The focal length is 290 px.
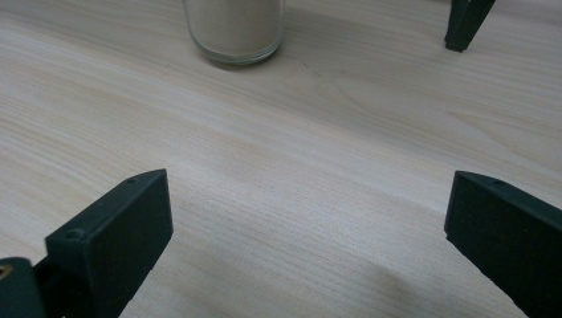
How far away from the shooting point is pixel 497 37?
0.311 metres

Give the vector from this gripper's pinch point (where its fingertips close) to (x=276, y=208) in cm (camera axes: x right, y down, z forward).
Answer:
(-1.1, 2.4, 6.3)

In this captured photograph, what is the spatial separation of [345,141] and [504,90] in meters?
0.165

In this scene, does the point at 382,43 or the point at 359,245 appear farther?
the point at 382,43

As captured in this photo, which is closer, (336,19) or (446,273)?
(446,273)

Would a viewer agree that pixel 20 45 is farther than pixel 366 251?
Yes

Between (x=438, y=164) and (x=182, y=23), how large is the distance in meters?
0.285

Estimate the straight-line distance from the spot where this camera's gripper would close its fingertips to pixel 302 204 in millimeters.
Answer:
70

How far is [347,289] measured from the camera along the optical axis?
0.149m

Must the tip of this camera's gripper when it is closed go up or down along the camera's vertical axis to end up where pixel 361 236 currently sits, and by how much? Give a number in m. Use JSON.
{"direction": "down", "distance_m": 0.039}

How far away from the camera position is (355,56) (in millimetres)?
278

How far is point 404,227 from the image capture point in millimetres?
172

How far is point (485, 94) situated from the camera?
0.823 feet

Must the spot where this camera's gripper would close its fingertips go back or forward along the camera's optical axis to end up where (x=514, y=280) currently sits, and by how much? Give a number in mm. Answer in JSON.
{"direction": "back", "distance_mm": 35}

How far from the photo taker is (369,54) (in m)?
0.281

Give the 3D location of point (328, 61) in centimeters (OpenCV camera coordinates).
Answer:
(4.5, -9.2, 27.1)

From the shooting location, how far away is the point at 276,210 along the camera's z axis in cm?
17.5

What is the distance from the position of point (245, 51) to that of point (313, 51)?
0.072 meters

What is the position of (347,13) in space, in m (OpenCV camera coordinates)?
(0.078, -0.167, 0.331)

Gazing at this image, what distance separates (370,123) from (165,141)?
0.154 meters

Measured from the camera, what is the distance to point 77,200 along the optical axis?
175 mm

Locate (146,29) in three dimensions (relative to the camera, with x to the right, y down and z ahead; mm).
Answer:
(-139, -134, 298)

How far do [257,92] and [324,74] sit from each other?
64 millimetres

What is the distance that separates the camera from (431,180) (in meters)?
0.193

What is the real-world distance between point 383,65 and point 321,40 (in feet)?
0.224
